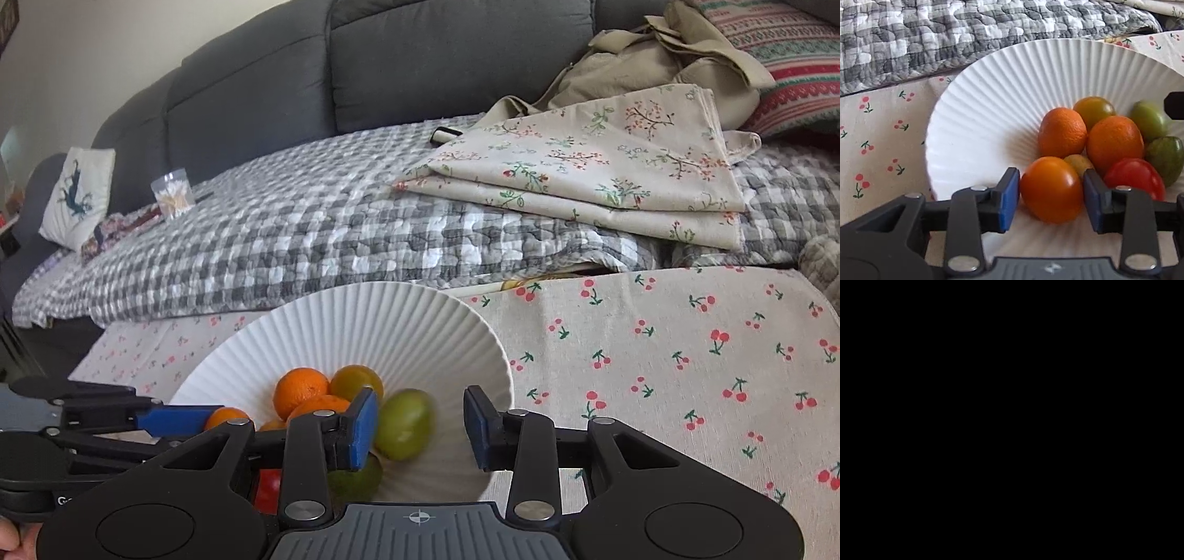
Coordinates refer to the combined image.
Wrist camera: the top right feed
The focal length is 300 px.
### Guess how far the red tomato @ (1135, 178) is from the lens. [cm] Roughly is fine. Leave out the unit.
15

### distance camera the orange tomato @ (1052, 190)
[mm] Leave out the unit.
151

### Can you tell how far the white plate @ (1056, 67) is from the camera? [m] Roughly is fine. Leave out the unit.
0.24

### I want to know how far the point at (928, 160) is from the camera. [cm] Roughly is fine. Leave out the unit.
16

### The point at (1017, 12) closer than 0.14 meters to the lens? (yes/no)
No.

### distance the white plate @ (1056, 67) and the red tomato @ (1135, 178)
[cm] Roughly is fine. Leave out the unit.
12

